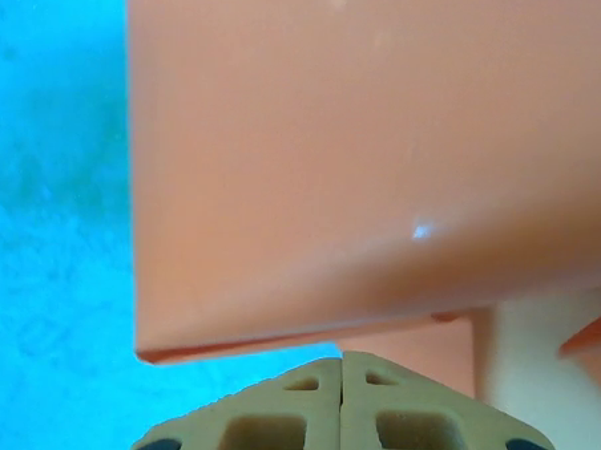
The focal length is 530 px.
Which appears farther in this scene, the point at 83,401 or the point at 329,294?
the point at 83,401

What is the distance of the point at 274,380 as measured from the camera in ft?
0.28

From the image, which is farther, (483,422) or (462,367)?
(462,367)

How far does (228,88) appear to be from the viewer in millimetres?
115

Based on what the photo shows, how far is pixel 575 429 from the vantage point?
0.13 metres

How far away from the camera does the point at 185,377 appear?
223 millimetres

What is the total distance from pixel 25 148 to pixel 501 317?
0.922 feet

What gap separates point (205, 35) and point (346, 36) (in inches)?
1.49

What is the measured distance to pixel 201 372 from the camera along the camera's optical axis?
0.22 meters

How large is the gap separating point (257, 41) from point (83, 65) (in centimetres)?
20.8

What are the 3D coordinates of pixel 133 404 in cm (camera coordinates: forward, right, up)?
(24.2, -7.3, -7.9)

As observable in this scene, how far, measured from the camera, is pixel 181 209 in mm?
122

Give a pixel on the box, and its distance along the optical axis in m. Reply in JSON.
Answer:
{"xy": [521, 341], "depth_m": 0.142}

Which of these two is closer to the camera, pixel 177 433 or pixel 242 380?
pixel 177 433

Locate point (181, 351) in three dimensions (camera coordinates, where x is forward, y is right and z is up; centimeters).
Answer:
(12.8, -2.8, -2.9)

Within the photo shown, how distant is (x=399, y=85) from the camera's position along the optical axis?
3.68 inches

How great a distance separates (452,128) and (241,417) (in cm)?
5.7

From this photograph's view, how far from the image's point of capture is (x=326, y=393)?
78mm
